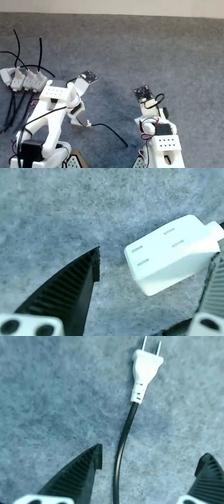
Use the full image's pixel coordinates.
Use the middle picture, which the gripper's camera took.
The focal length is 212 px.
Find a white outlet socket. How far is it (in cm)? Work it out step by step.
Location: (169, 251)
Opposite edges: (163, 225), (190, 275)
Apparent size = √((190 - 163)² + (275 - 225)²) = 57 px
True size ≈ 3.4 cm
Distance = focal length · true size / apparent size = 212 · 3.4 / 57 = 12.6 cm
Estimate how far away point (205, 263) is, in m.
0.122
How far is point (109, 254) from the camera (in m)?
0.146
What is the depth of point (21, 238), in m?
0.144
